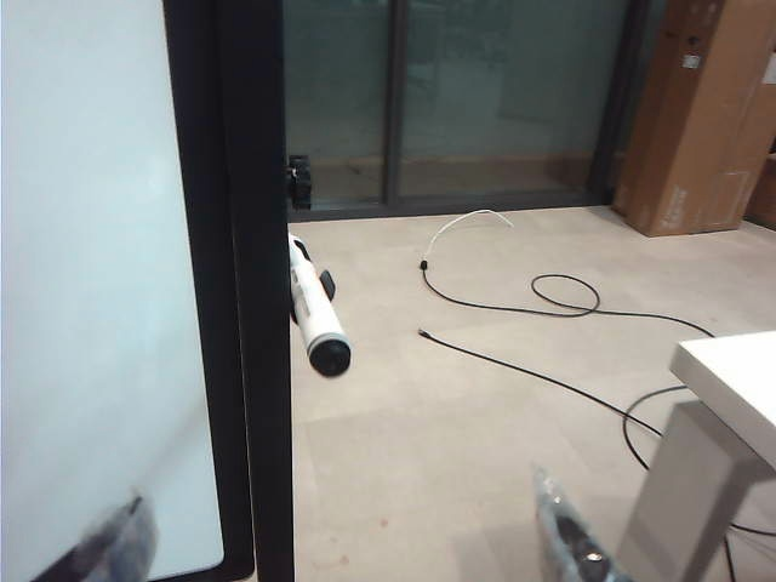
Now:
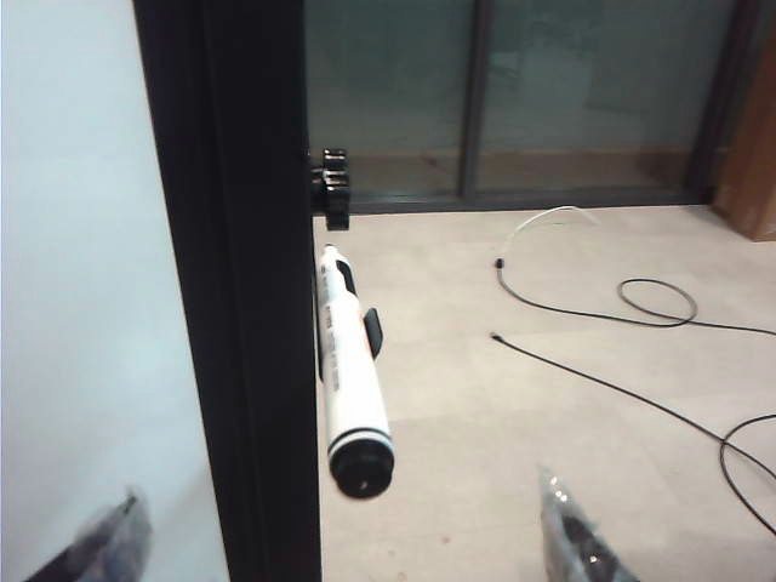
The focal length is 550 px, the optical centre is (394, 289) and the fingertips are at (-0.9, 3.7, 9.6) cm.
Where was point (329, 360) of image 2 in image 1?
[299, 302]
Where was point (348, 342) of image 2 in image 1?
[311, 289]
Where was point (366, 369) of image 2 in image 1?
[326, 304]
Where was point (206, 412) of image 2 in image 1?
[206, 346]
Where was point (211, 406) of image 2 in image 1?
[210, 340]
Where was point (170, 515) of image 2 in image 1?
[170, 444]
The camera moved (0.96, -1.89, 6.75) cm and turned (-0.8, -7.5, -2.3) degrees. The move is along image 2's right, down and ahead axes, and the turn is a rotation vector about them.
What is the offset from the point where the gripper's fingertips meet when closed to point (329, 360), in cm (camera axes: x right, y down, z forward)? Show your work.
Match in image 1: (299, 302)
Lens distortion: small
With the camera's turn undone = (299, 302) rotated by (0.8, 7.5, 2.3) degrees = (372, 292)
Parallax in y = 292 − 360 = -68 px
Pixels from centre = 292 − 289 = 3 px
Depth = (focal length × move down − pixels from centre × move ahead) / parallax = (550 × (-1.89) − 3 × 6.75) / (-68) = (-1039.5 − 20.25) / (-68) = -1059.75 / (-68) = 15.6 cm
Right of the camera = (x − centre x) × depth / focal length = (329 − 394) × 15.6 / 550 = -1.8 cm
Down from the camera = (y − centre y) × depth / focal length = (360 − 289) × 15.6 / 550 = 2.0 cm
Offset = (right, down, depth) − fingertips = (-1.8, 2.0, 15.6) − (-0.9, 3.7, 9.6) = (-0.9, -1.7, 6.0) cm
If I closed now, would that point be between the fingertips? no
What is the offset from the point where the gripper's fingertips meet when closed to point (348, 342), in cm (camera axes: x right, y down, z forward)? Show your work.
Match in image 1: (311, 289)
Lens distortion: small
With the camera's turn undone = (311, 289) rotated by (0.8, 7.5, 2.3) degrees = (384, 279)
Parallax in y = 279 − 342 = -63 px
Pixels from centre = 279 − 289 = -10 px
Depth = (focal length × move down − pixels from centre × move ahead) / parallax = (550 × (-1.89) − (-10) × 6.75) / (-63) = (-1039.5 − (-67.5)) / (-63) = -972 / (-63) = 15.4 cm
Right of the camera = (x − centre x) × depth / focal length = (348 − 394) × 15.4 / 550 = -1.3 cm
Down from the camera = (y − centre y) × depth / focal length = (342 − 289) × 15.4 / 550 = 1.5 cm
Offset = (right, down, depth) − fingertips = (-1.3, 1.5, 15.4) − (-0.9, 3.7, 9.6) = (-0.4, -2.2, 5.8) cm
If I closed now, would that point be between the fingertips? no
